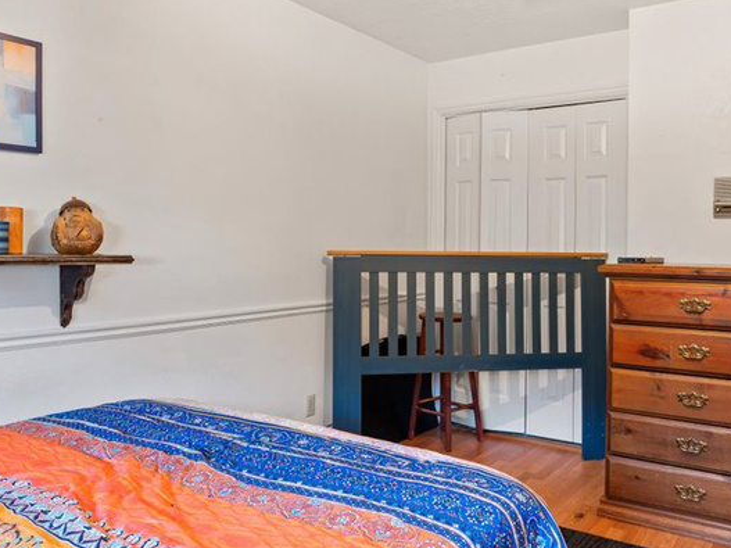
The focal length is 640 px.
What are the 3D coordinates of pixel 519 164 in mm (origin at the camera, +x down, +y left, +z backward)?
(-683, -961, -3815)

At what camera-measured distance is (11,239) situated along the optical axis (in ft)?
6.89

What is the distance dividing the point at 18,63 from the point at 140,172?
0.56m

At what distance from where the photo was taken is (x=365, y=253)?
318 cm

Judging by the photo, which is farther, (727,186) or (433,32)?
(433,32)

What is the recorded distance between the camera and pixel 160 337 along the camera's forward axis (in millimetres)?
2647

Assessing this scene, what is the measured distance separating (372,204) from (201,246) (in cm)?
120

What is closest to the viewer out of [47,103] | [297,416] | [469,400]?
[47,103]

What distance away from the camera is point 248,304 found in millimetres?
3024

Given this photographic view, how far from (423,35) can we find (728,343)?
229 centimetres

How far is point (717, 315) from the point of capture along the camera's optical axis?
238cm

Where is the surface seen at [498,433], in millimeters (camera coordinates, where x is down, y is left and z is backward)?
(966, -831, -3923)

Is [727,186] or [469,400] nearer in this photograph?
[727,186]

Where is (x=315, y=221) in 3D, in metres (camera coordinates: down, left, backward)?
(-0.28, 0.25, -3.33)

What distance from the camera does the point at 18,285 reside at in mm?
2229

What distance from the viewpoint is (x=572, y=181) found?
3613 mm

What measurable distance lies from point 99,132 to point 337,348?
4.79 ft

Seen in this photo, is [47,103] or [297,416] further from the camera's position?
[297,416]

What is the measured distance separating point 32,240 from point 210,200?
2.44 ft

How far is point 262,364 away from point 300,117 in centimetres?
123

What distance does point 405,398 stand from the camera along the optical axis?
3.71m

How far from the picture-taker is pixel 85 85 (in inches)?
92.5

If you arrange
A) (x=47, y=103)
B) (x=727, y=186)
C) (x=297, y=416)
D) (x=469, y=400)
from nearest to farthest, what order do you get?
(x=47, y=103) → (x=727, y=186) → (x=297, y=416) → (x=469, y=400)
